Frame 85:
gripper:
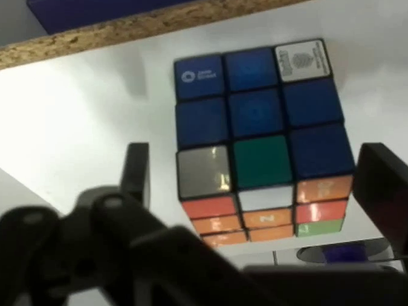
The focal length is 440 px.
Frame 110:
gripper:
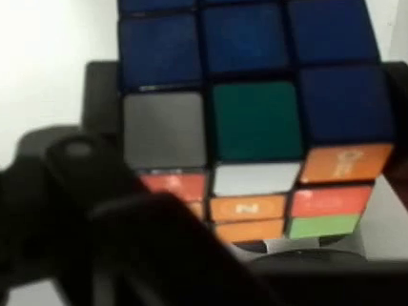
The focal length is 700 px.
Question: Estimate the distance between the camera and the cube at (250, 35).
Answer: 0.161 meters

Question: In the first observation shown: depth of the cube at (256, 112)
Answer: 0.162 meters

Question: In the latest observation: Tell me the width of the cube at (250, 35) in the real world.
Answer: 0.019 meters

